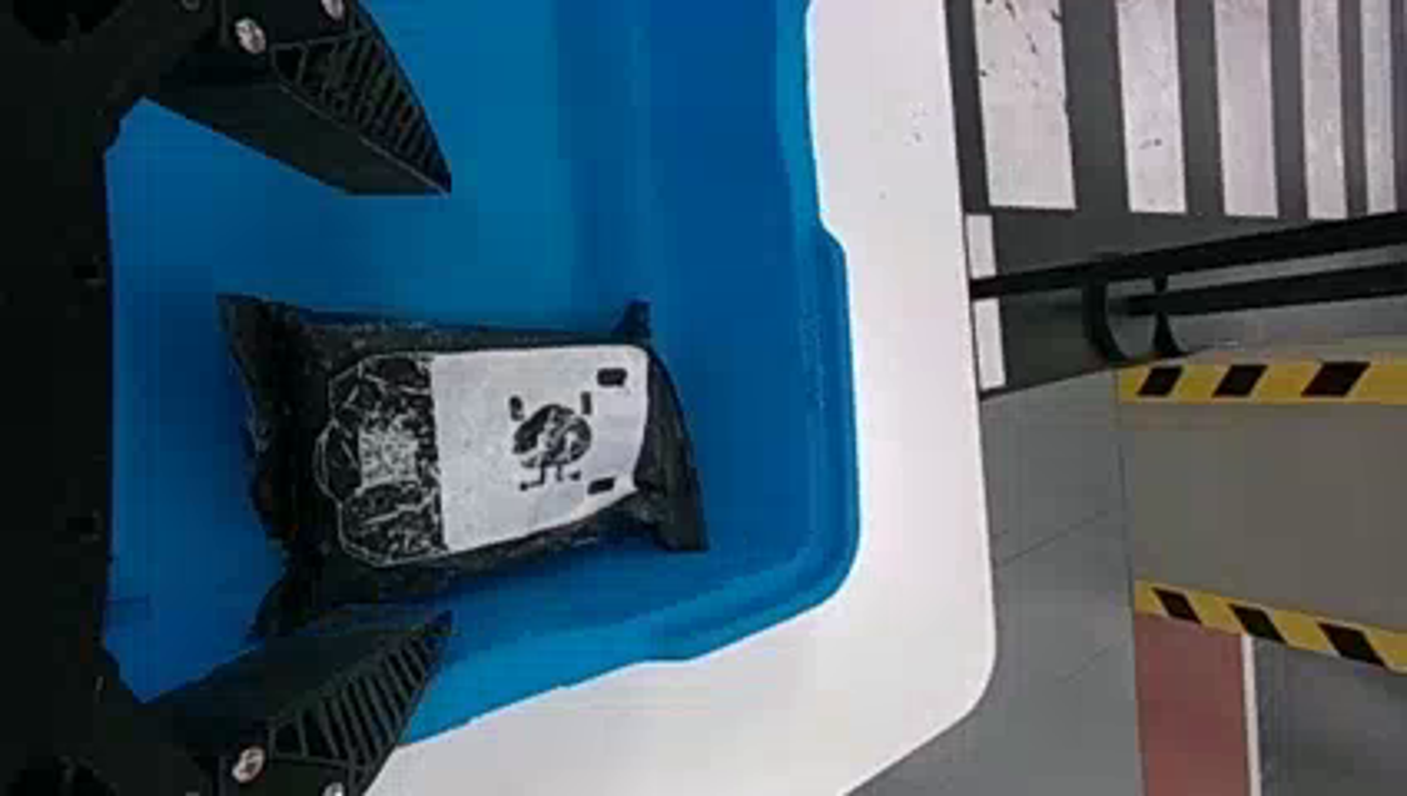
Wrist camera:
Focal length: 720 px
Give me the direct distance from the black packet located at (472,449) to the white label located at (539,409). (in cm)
2.2 centimeters

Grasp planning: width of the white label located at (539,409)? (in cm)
6.2 centimeters

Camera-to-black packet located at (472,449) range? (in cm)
19.7 centimeters

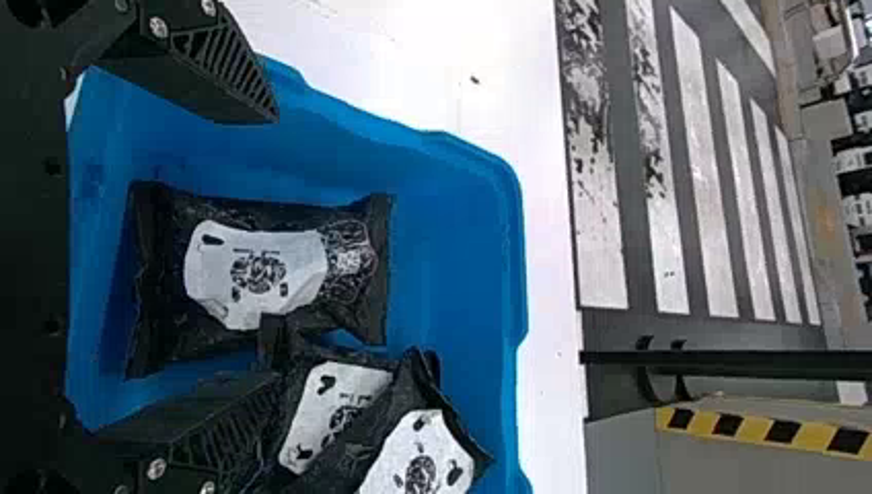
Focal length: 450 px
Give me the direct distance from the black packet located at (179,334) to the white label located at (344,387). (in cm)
8.0 centimeters

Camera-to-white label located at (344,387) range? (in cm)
22.6 centimeters

